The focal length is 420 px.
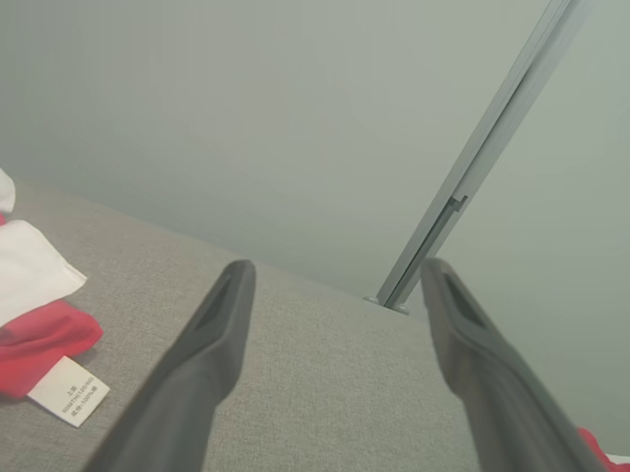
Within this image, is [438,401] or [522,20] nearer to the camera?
[438,401]

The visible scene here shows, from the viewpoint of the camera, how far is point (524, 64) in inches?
26.40

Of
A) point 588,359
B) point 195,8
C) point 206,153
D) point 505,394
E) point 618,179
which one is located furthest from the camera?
point 588,359

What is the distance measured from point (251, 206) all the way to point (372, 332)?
36.8 cm

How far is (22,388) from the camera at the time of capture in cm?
21.3

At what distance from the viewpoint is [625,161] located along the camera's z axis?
74.4 cm

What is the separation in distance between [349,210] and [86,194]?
0.430 m

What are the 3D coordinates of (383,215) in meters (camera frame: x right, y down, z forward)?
(0.124, -0.036, 0.755)

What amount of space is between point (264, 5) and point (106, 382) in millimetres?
548

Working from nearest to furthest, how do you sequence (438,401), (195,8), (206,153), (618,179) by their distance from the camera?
1. (438,401)
2. (195,8)
3. (206,153)
4. (618,179)

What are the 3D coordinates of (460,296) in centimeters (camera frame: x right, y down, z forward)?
(3.1, 1.3, 8.7)

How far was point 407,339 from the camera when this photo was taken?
454 millimetres

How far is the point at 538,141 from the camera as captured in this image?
28.63 inches

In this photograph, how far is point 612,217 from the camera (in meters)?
0.789

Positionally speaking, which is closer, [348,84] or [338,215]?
[348,84]

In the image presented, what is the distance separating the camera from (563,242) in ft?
2.650

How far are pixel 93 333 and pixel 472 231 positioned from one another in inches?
27.49

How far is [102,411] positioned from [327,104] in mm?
550

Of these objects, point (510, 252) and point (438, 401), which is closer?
point (438, 401)

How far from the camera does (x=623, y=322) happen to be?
88.9 cm

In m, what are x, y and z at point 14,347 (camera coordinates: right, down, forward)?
(-0.151, 0.056, 0.216)

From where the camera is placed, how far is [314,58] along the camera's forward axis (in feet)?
2.095

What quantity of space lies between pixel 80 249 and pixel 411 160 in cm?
53.1
